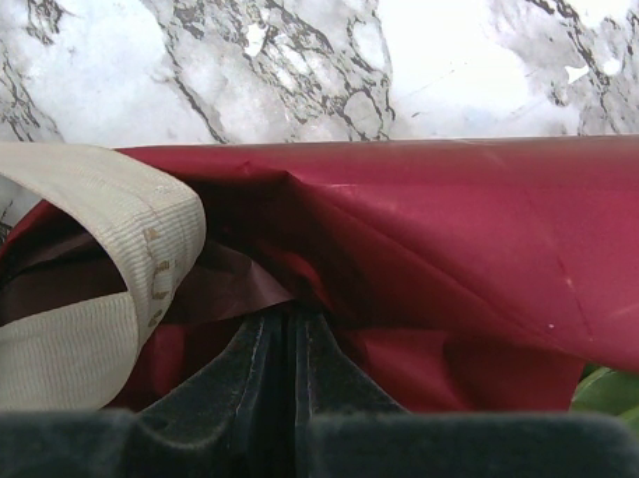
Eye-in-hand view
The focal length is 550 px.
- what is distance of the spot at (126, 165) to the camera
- about 0.115 m
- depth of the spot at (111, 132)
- about 0.154 m
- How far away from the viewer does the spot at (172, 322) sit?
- about 0.126 m
